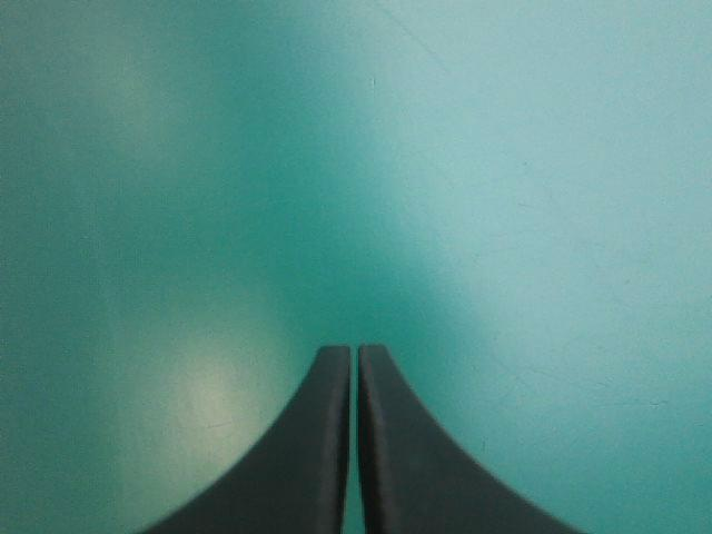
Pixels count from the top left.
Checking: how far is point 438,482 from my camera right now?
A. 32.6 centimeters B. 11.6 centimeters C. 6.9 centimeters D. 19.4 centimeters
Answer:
C
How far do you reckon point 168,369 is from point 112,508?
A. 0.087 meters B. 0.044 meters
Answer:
A
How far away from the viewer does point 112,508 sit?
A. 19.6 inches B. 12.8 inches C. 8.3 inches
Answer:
B
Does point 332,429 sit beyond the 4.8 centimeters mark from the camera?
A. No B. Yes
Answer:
B
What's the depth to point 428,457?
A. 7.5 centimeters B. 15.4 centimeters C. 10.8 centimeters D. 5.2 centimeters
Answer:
A
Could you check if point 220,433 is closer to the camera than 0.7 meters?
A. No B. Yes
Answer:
B
